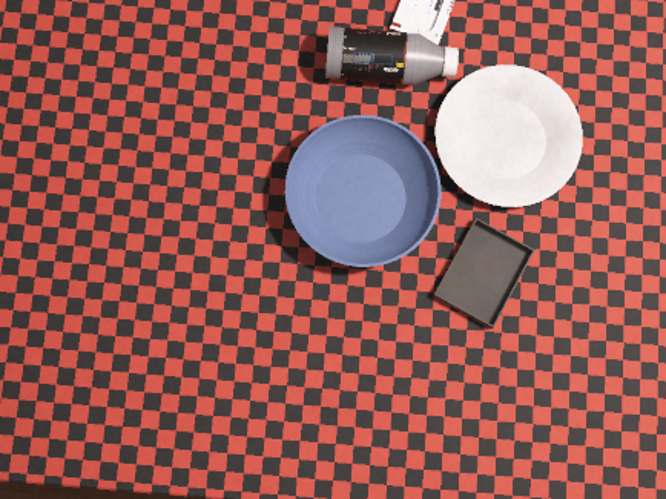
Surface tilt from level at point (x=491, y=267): 0 degrees
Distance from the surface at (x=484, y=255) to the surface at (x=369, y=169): 14.5cm
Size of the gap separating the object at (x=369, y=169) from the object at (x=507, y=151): 1.6cm
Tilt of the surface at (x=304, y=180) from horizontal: 45 degrees
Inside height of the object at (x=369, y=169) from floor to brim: 3.5cm
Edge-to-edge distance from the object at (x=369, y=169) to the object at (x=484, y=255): 4.1cm
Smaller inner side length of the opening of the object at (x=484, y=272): 6.3cm
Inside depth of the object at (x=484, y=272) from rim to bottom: 1.2cm
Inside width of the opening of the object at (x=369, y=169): 14.7cm
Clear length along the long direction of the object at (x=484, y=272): 8.6cm
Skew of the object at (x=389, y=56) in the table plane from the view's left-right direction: 4 degrees
